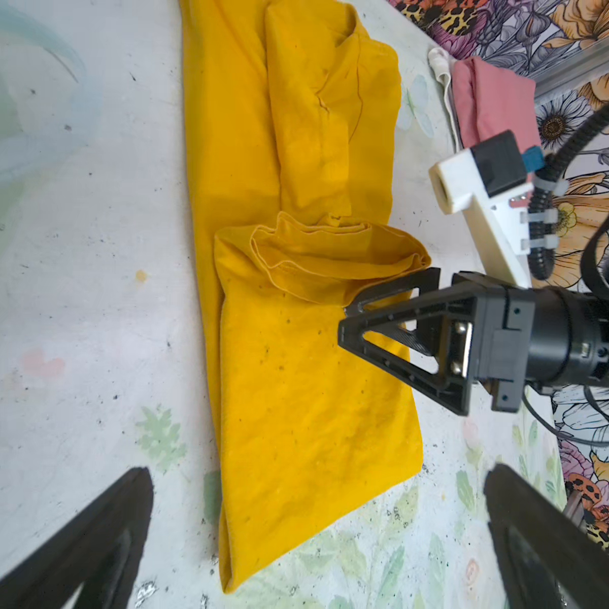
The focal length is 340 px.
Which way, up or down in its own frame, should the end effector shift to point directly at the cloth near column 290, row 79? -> up
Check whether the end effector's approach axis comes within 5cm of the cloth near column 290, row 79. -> no
